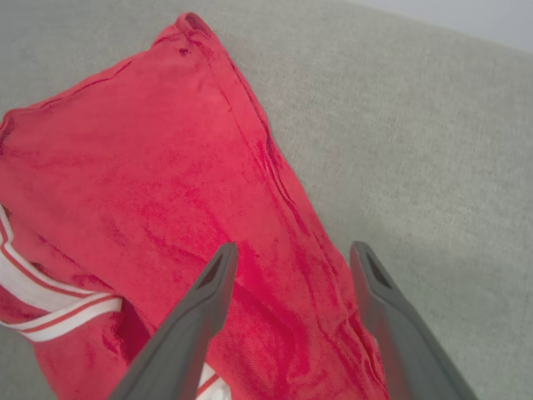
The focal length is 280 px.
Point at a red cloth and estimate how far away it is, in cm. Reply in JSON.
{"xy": [153, 169], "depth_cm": 21.7}
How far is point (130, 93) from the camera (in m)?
0.244
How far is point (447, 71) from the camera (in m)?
0.238
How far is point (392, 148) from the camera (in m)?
0.210
